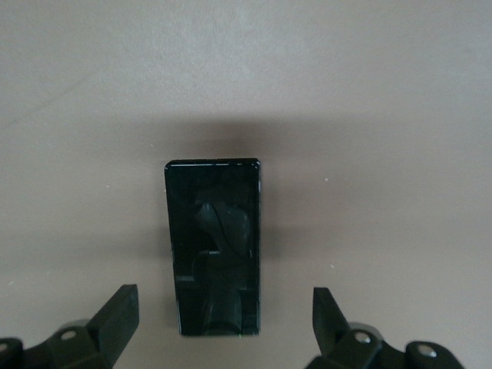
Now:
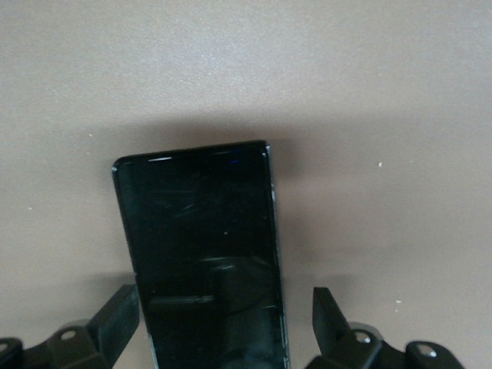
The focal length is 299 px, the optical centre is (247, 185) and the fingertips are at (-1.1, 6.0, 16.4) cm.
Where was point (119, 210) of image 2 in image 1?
[166, 201]
